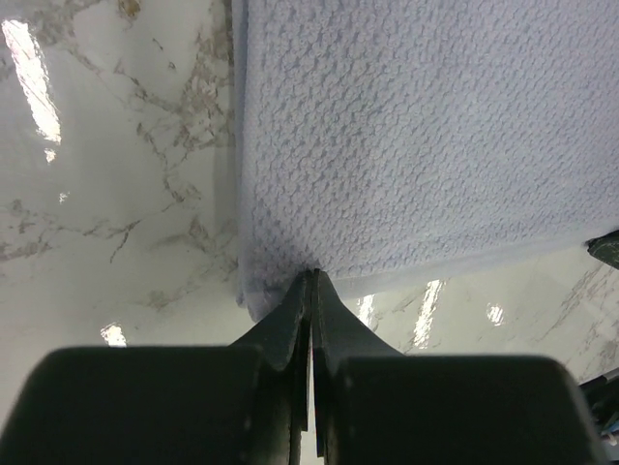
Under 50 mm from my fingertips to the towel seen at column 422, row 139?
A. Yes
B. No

B

